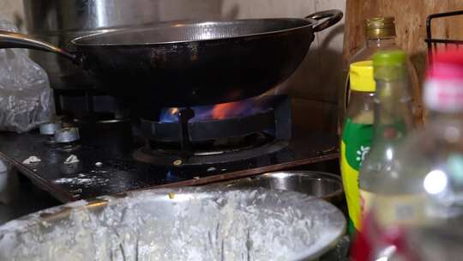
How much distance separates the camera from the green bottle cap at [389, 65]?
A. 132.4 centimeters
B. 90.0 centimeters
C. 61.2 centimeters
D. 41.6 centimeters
B
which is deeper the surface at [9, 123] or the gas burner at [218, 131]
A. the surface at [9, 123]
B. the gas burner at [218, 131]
A
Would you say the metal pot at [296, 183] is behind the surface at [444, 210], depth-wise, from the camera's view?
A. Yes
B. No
A
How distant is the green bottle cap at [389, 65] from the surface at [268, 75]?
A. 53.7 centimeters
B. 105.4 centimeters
A
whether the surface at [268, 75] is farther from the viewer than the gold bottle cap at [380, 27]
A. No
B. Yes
B
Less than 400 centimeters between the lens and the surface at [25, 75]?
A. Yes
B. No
A
